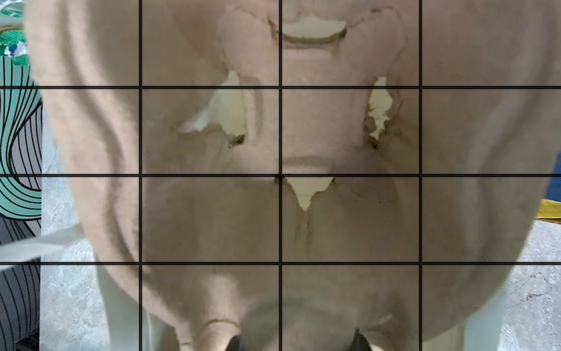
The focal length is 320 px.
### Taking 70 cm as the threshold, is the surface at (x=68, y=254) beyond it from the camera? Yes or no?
no

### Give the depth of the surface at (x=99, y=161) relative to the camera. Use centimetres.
roughly 7.1 cm

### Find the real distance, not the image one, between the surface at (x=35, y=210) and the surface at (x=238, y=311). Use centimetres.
roughly 62.8 cm

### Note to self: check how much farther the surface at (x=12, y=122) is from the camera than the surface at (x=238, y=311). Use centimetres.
roughly 43.4 cm

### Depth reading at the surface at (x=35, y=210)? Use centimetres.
roughly 57.0 cm

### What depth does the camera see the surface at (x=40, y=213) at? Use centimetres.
roughly 57.7 cm

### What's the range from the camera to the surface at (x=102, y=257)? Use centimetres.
roughly 8.2 cm

